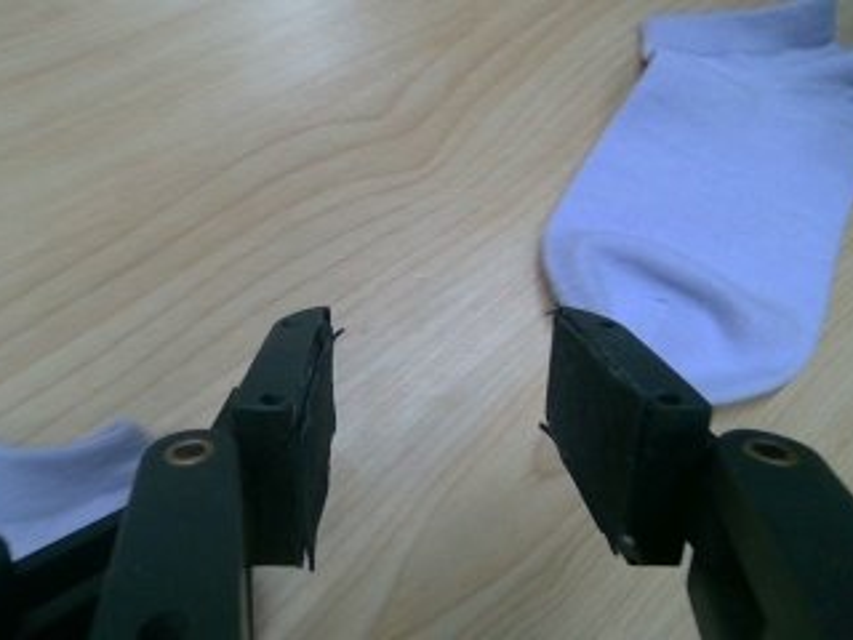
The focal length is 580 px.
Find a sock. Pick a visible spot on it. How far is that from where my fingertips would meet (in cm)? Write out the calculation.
Where the fingertips would meet: pixel (430, 358), depth ≈ 11.4 cm
Sock: pixel (694, 244), depth ≈ 17.7 cm
Forward = object depth − fingertip depth = 17.7 − 11.4 = 6.3 cm
Right of the fingertips ≈ 8.6 cm
Down from the fingertips ≈ -3.1 cm
Straight-line distance = √(forward² + right² + down²) = √(6.3² + 8.6² + (-3.1)²) = 11.1 cm
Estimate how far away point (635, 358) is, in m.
0.082
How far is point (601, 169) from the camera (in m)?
0.190
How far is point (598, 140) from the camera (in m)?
0.198
